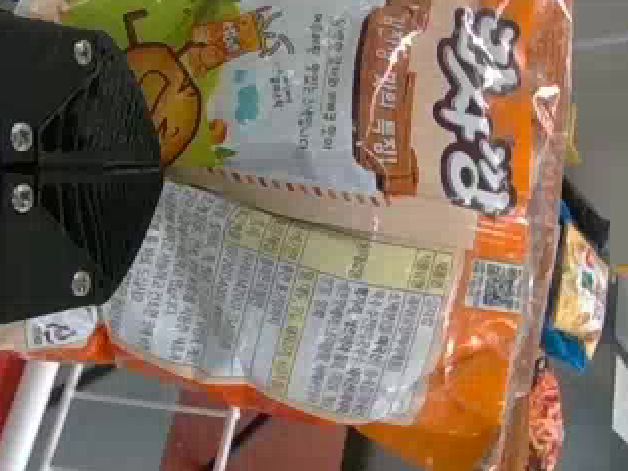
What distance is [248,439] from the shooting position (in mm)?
2028

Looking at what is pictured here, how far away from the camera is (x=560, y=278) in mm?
1322

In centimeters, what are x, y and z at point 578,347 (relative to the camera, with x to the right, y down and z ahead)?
(48.3, 20.6, 142.3)

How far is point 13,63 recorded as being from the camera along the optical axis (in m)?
0.134

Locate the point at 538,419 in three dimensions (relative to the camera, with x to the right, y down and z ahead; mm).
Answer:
(379, 312, 1333)

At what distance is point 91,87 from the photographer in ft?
0.502

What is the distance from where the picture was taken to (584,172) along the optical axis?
164.7 cm

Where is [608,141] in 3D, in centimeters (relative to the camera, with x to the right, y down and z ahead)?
(58.4, -18.5, 150.8)

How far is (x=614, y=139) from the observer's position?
1500 millimetres

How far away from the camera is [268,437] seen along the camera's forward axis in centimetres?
210.2

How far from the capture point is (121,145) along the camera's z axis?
0.159 m

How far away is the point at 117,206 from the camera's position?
15.9 centimetres
